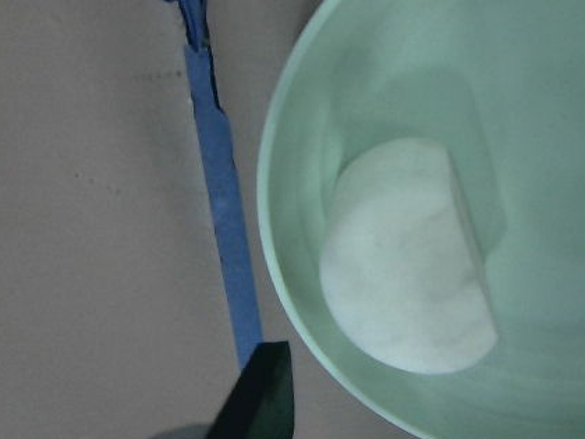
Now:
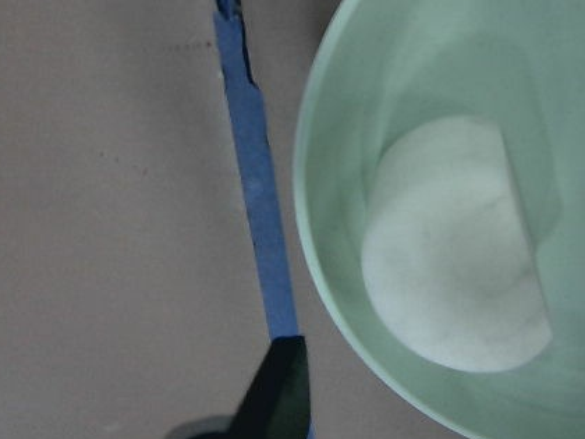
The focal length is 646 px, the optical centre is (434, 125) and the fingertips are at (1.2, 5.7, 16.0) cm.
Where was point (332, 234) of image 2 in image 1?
[293, 248]
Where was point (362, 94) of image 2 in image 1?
[321, 119]
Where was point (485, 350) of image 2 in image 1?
[434, 352]
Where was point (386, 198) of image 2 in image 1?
[343, 213]
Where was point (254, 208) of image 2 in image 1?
[221, 225]
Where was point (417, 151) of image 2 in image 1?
[370, 169]
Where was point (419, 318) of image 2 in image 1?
[373, 323]
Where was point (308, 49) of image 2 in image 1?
[271, 78]
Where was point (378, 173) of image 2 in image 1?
[335, 191]
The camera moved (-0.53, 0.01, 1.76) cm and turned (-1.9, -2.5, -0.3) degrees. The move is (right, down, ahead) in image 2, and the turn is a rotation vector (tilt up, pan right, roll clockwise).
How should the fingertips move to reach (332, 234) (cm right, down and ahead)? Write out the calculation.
Same point in image 1: (293, 248)
Lens distortion: small, but the point shifts too little to triangulate reliably
Depth by eye ~ 16.9 cm
Right of the camera = (x - centre x) * depth / focal length = (332 - 434) * 16.9 / 646 = -2.7 cm
Down from the camera = (y - centre y) * depth / focal length = (234 - 125) * 16.9 / 646 = 2.9 cm
Offset = (right, down, depth) - fingertips = (-2.7, 2.9, 16.9) - (1.2, 5.7, 16.0) = (-3.9, -2.8, 0.9) cm
Between the fingers? no
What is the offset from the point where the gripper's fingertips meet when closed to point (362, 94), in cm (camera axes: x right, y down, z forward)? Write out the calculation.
Same point in image 1: (321, 119)
Lens distortion: small
With the camera's turn undone = (321, 119) rotated by (1.9, 2.5, 0.3) degrees = (350, 97)
Disparity in x = 350 - 362 = -12 px
Pixels from centre = 350 - 434 = -84 px
Depth = (focal length * move right - pixels from centre * move ahead) / disparity = (646 * (-0.53) - (-84) * 1.76) / (-12) = (-342.38 - (-147.84)) / (-12) = -194.54 / (-12) = 16.2 cm
Right of the camera = (x - centre x) * depth / focal length = (362 - 434) * 16.2 / 646 = -1.8 cm
Down from the camera = (y - centre y) * depth / focal length = (94 - 125) * 16.2 / 646 = -0.8 cm
Offset = (right, down, depth) - fingertips = (-1.8, -0.8, 16.2) - (1.2, 5.7, 16.0) = (-3.0, -6.5, 0.2) cm
Between the fingers? no
